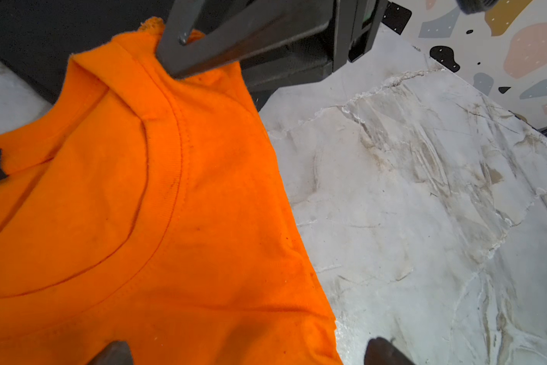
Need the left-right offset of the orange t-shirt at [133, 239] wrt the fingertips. It comes to 0.057 meters to the left.
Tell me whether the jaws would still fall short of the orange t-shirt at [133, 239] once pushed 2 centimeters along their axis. Yep.
